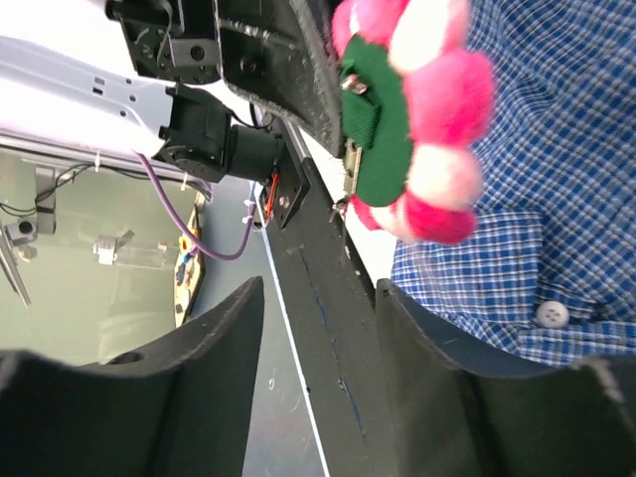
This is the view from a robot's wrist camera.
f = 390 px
gripper tip distance to the blue checked garment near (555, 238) ... 11.6 centimetres
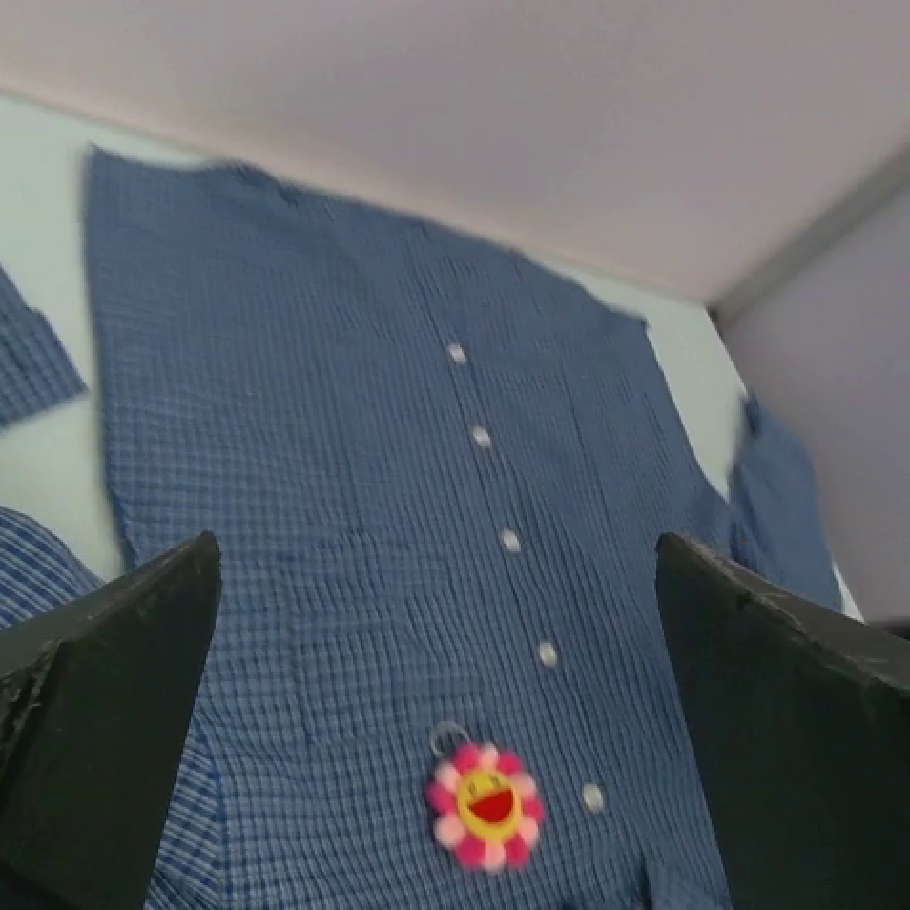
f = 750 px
gripper tip distance to the blue checked garment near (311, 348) ... 41.7 centimetres
